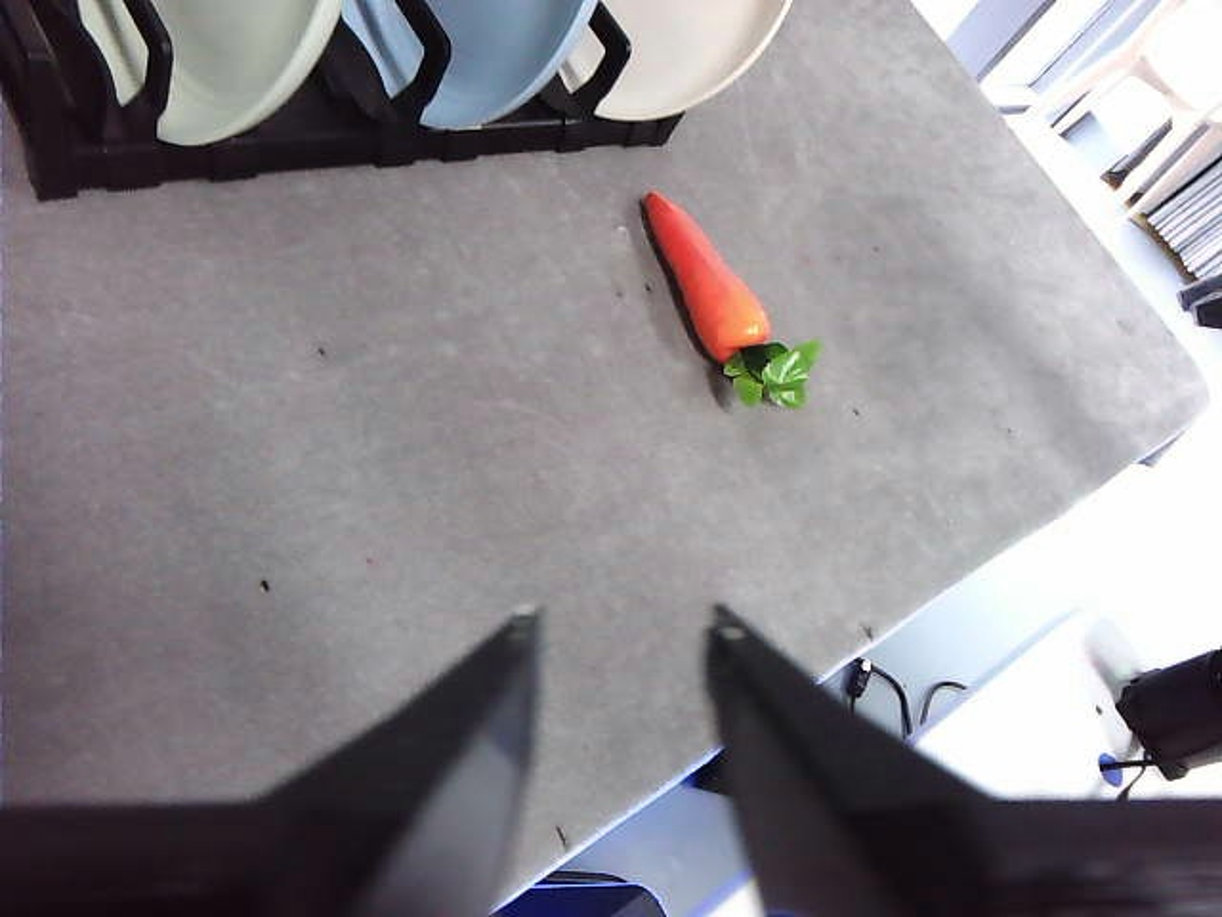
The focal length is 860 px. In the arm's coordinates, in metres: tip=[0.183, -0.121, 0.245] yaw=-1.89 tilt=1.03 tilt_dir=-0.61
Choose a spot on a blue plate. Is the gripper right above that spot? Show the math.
Blue plate: pixel (510, 46)
Going straight down, the gripper lands at: (336, 883)
Offset right in the image ≈ 0.003 m
Offset up in the image ≈ 0.393 m
Image right, in the arm's axes = (cos(yaw), sin(yaw)) = (cos(-1.89), sin(-1.89)) = (-0.314, -0.949)
Image up, in the arm's axes = (-sin(yaw), cos(yaw)) = (0.949, -0.314)
Move = offset right * image right + offset up * image up = 0.003 * (-0.314, -0.949) + 0.393 * (0.949, -0.314) = (0.372, -0.126) m
Target = tip + move = (0.183, -0.121) + (0.372, -0.126) = (0.555, -0.247) m
Distance to move = sqrt(0.372^2 + (-0.126)^2) = 0.393 m
Lined up (within 0.02 m)? 0.393 >= 0.02, so no
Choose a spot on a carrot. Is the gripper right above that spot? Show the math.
Carrot: pixel (732, 323)
Going straight down, the gripper lands at: (336, 883)
Offset right in the image ≈ 0.170 m
Offset up in the image ≈ 0.312 m
Image right, in the arm's axes = (cos(yaw), sin(yaw)) = (cos(-1.89), sin(-1.89)) = (-0.314, -0.949)
Image up, in the arm's axes = (-sin(yaw), cos(yaw)) = (0.949, -0.314)
Move = offset right * image right + offset up * image up = 0.170 * (-0.314, -0.949) + 0.312 * (0.949, -0.314) = (0.243, -0.259) m
Target = tip + move = (0.183, -0.121) + (0.243, -0.259) = (0.426, -0.380) m
Distance to move = sqrt(0.243^2 + (-0.259)^2) = 0.355 m
Lined up (within 0.02 m)? 0.355 >= 0.02, so no
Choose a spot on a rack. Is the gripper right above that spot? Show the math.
Rack: pixel (86, 142)
Going straight down, the gripper lands at: (336, 883)
Offset right in the image ≈ -0.169 m
Offset up in the image ≈ 0.289 m
Image right, in the arm's axes = (cos(yaw), sin(yaw)) = (cos(-1.89), sin(-1.89)) = (-0.314, -0.949)
Image up, in the arm's axes = (-sin(yaw), cos(yaw)) = (0.949, -0.314)
Move = offset right * image right + offset up * image up = -0.169 * (-0.314, -0.949) + 0.289 * (0.949, -0.314) = (0.327, 0.070) m
Target = tip + move = (0.183, -0.121) + (0.327, 0.070) = (0.510, -0.051) m
Distance to move = sqrt(0.327^2 + 0.070^2) = 0.334 m
Lined up (within 0.02 m)? 0.334 >= 0.02, so no
